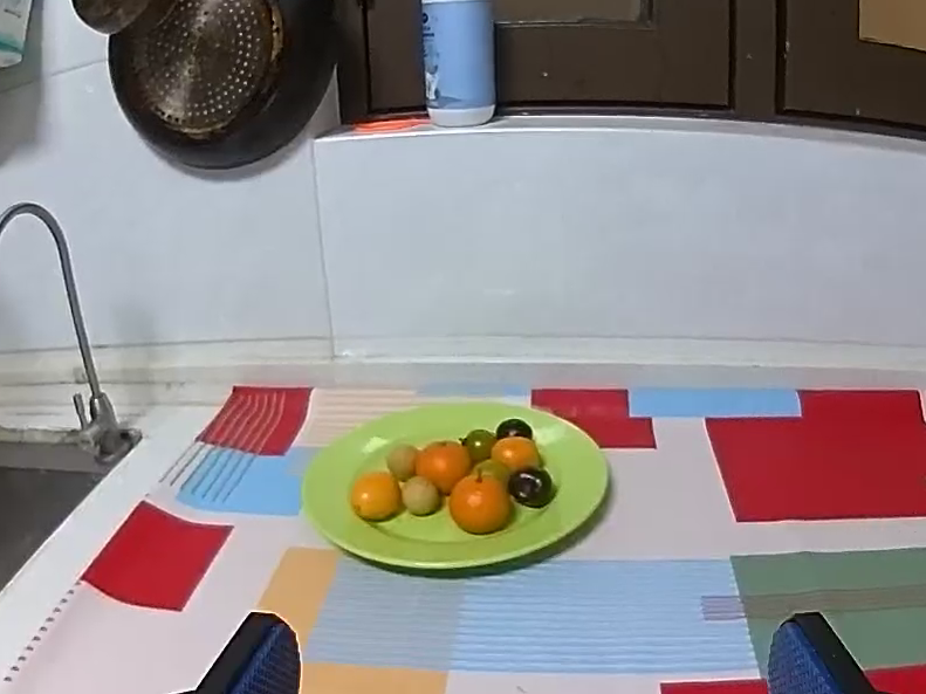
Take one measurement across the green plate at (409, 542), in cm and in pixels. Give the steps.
Real size: about 21.7 cm
Opposite edges: (302, 495), (608, 477)
Size in the image = sqrt((608 - 302)^2 + (495 - 477)^2) = 307 px
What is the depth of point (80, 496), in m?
0.549
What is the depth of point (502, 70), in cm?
59.6
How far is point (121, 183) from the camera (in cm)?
58.6
